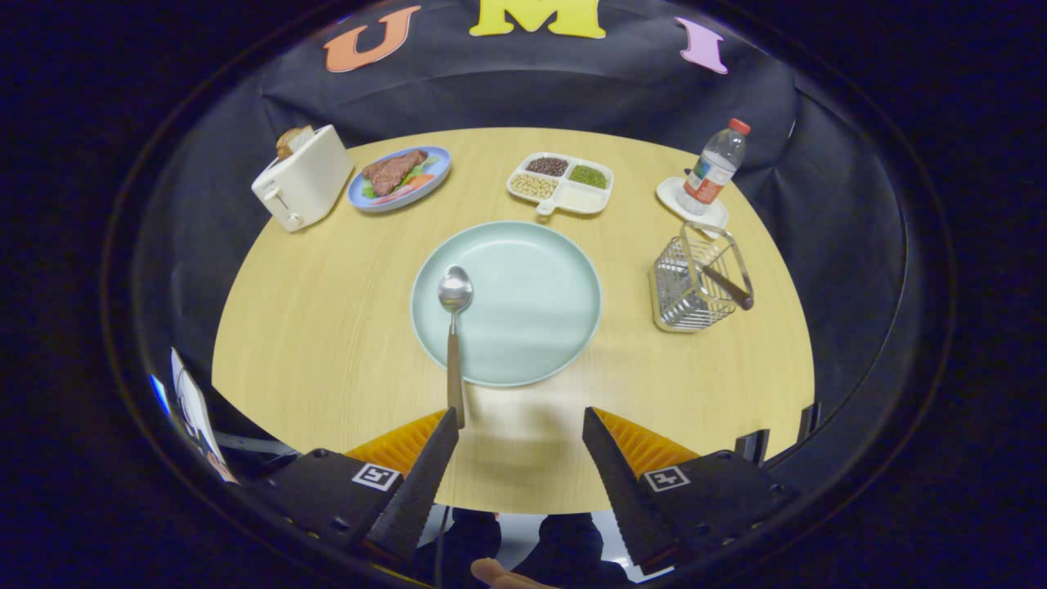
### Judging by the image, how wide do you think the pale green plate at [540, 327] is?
It's about 20.5 cm across.

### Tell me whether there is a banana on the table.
No, there is no banana on the table.

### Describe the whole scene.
A gripper with two black and orange fingers is over a light wooden table set with a pale green plate and a spoon. Around them are a white toaster with bread, a plate of meat, a divided dish of beans, a wire basket and a plastic bottle. Dark fabric hangs behind the table, with colourful letters on it.

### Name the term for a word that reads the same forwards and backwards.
It is called a palindrome.

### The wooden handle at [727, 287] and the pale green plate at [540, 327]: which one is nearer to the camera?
The wooden handle is nearer the lens.

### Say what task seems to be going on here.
A two-fingered gripper seems to be about to handle tableware or food items on a table.

